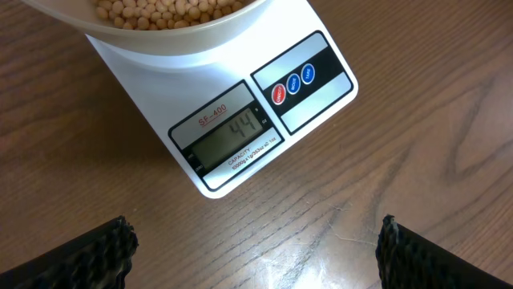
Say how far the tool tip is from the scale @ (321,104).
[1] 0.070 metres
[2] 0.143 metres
2
